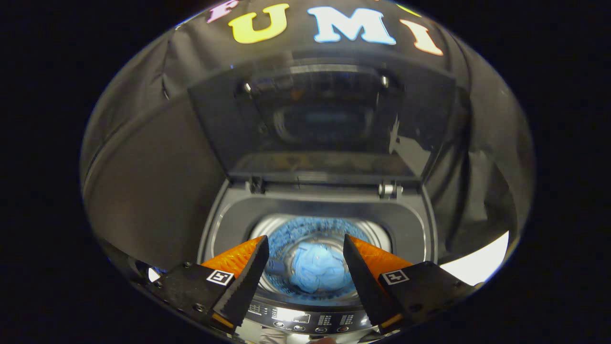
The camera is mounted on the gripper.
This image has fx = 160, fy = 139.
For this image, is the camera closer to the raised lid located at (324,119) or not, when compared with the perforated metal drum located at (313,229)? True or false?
True.

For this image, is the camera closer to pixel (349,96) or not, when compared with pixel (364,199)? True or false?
True.

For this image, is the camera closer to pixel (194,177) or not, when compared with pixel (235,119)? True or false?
False.

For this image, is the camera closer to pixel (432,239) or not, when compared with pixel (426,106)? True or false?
False.

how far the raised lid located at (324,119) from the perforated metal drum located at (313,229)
Roughly 22 cm.

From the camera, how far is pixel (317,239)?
Roughly 27 cm.

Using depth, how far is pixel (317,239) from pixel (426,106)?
Roughly 30 cm.

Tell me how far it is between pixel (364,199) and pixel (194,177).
Roughly 31 cm.

